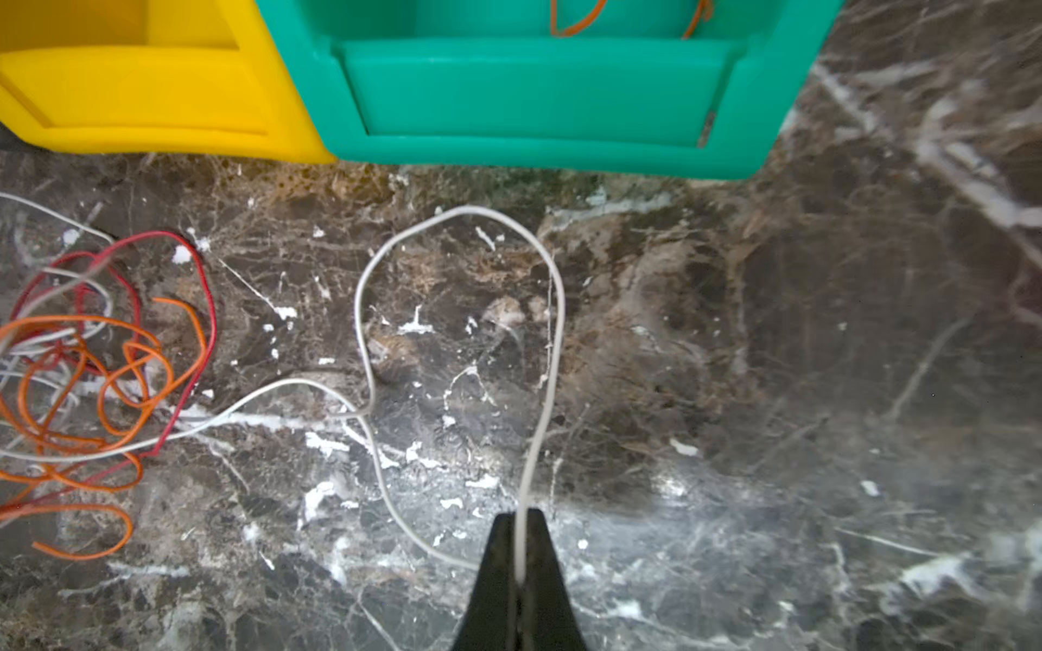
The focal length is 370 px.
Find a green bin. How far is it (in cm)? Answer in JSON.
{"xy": [446, 82], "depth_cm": 9.1}
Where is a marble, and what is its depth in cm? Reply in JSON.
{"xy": [787, 478], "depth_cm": 12.1}
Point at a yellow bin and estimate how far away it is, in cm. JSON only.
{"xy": [121, 75], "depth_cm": 10.8}
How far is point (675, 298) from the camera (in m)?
0.124
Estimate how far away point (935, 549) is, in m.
0.115
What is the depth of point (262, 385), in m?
0.155
